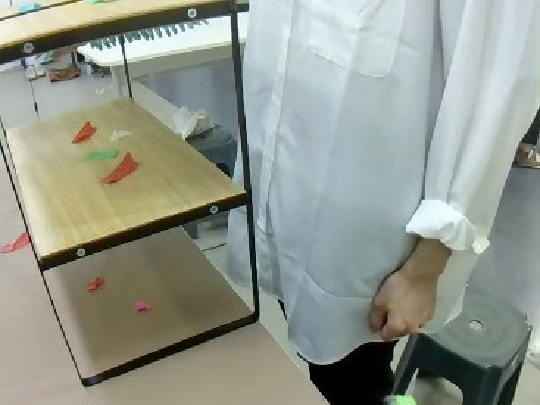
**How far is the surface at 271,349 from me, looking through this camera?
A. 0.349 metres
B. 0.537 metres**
B

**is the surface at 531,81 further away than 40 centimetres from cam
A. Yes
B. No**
A

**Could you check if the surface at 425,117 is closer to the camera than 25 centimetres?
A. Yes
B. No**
B

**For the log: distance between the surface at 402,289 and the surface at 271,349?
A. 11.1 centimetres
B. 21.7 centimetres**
B

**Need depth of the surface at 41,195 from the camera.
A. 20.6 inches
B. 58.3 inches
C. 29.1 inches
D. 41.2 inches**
A

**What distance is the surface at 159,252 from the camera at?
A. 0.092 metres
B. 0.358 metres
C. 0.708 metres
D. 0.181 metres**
C

